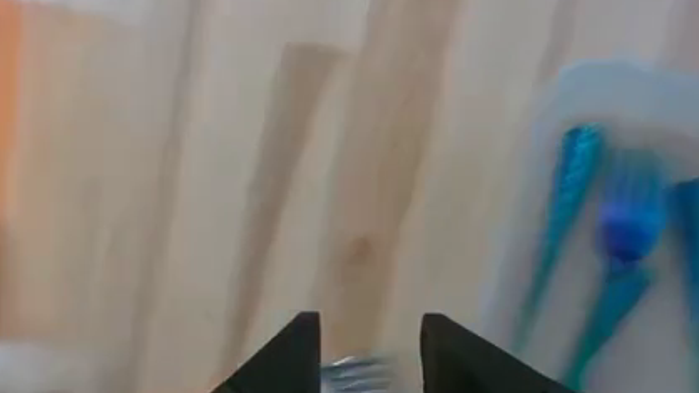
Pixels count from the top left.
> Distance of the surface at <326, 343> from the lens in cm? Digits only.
29.2
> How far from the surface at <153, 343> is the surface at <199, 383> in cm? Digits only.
3.9
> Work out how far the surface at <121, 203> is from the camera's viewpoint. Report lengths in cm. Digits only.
32.2
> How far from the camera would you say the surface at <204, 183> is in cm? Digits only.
30.8
